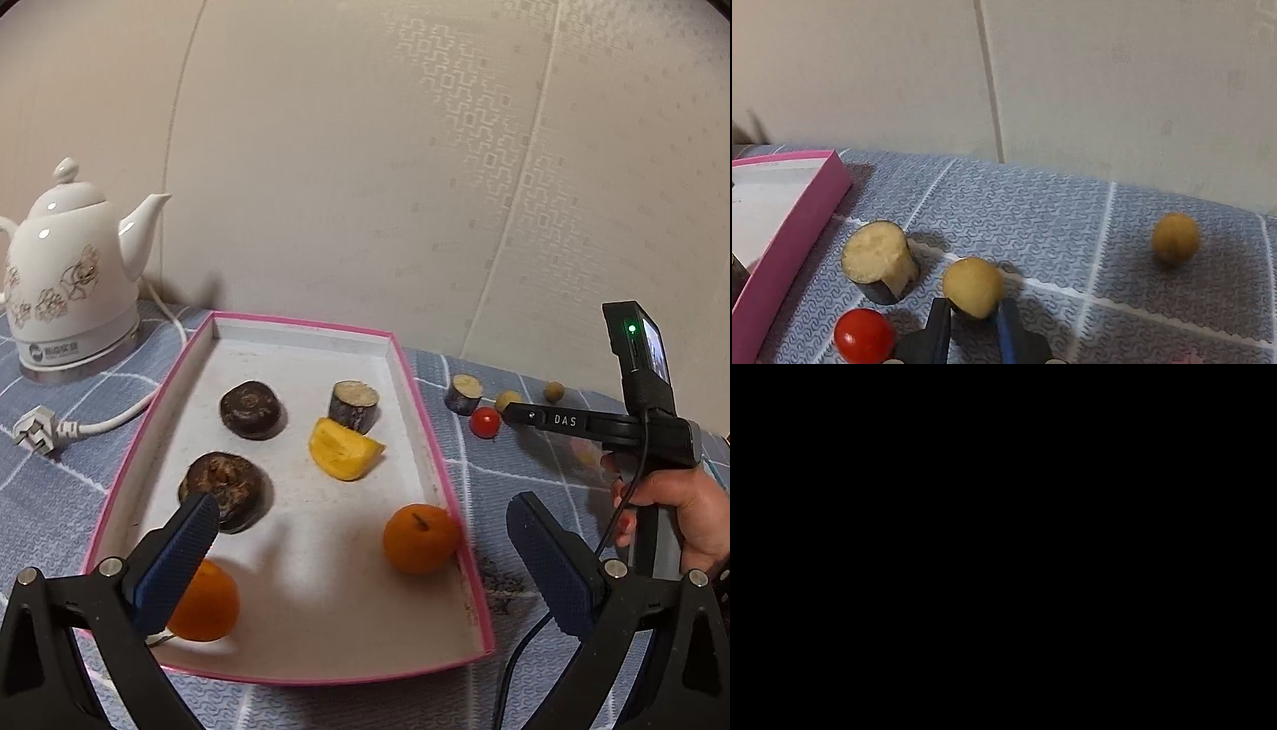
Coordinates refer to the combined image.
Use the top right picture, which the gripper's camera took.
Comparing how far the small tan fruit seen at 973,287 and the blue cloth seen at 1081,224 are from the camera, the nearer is the small tan fruit.
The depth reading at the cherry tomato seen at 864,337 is 11 cm.
